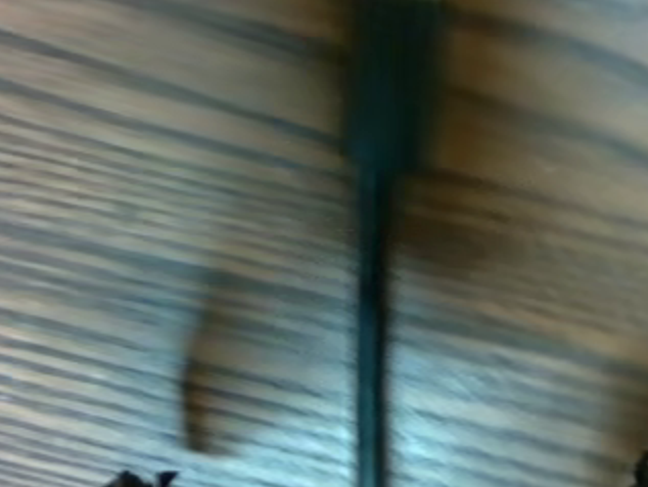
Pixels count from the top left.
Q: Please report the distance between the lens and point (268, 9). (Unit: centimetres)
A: 8.5 cm
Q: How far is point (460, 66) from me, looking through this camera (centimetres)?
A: 8.4 cm
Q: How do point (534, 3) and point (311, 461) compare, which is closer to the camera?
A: point (534, 3)
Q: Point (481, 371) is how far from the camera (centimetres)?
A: 9.8 cm
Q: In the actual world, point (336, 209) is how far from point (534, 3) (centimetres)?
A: 3.7 cm
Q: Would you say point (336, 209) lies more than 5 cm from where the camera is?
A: yes
